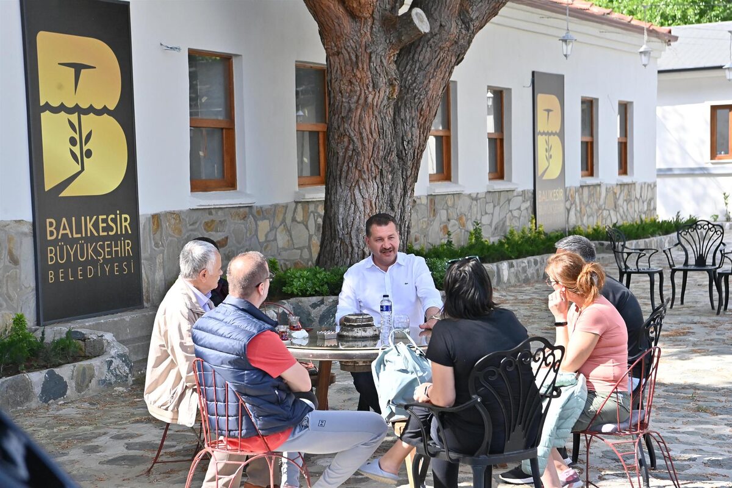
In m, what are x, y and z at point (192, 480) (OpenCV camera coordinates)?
(-0.93, 1.27, 4.85)

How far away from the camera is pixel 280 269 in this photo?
1000 centimetres

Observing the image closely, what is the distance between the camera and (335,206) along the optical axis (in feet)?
30.8

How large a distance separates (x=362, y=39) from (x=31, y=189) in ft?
11.1

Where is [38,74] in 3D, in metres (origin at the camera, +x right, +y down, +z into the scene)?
(-2.74, -1.42, 7.59)

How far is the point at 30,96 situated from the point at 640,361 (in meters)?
5.38

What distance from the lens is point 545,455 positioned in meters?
4.07

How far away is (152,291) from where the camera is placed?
29.0ft

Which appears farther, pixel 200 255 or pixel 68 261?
pixel 68 261

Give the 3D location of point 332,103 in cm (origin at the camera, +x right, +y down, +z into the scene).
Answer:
(-35, -143, 925)

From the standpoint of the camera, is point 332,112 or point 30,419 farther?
point 332,112

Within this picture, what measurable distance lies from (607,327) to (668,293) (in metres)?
8.67

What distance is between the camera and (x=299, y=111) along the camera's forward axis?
36.0 ft

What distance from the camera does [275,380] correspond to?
3744 mm

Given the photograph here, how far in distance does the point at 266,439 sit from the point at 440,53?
20.2ft

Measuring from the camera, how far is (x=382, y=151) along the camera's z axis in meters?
9.27

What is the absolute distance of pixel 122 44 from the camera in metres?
8.41

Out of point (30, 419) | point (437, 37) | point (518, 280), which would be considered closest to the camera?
point (30, 419)

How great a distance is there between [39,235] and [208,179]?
257 centimetres

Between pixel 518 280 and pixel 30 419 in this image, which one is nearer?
pixel 30 419

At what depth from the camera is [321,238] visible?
10.0m

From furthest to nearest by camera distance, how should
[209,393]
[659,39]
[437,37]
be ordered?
[659,39]
[437,37]
[209,393]

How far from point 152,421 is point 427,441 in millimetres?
2896
